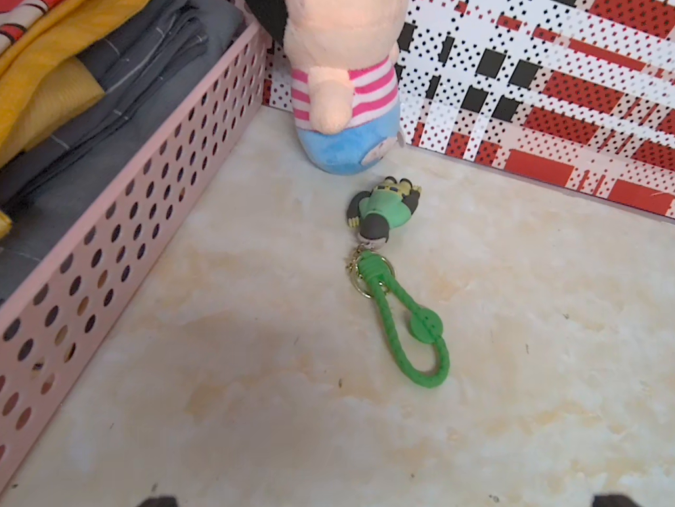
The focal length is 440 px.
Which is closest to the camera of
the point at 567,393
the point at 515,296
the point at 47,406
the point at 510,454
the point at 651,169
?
the point at 47,406

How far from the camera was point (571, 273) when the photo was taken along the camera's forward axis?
13.15 inches

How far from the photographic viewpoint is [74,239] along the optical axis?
17.9 centimetres

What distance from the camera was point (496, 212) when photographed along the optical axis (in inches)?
14.18

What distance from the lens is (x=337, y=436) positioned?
0.232 m

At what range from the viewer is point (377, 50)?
0.916 ft

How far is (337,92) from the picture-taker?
28.5 cm

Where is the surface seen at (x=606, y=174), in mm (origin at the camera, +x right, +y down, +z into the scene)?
(278, -76, 430)

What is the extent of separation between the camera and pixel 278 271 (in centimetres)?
28.8

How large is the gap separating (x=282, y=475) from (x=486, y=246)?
0.213 m

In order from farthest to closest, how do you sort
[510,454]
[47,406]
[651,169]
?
[651,169] → [510,454] → [47,406]

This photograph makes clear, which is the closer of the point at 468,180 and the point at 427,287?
the point at 427,287

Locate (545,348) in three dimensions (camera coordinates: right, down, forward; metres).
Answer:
(0.143, 0.061, 0.287)

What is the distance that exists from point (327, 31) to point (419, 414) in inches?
8.26

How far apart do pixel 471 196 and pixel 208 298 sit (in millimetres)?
223

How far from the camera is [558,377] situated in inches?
10.86

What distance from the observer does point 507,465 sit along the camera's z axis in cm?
23.6

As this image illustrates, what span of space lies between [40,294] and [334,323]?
14.7 centimetres

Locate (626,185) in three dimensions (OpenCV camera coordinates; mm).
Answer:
(304, -66, 435)

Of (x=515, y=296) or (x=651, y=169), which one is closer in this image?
(x=515, y=296)

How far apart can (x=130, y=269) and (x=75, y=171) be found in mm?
51

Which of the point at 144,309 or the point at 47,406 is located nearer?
the point at 47,406

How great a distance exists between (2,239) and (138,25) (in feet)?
0.451
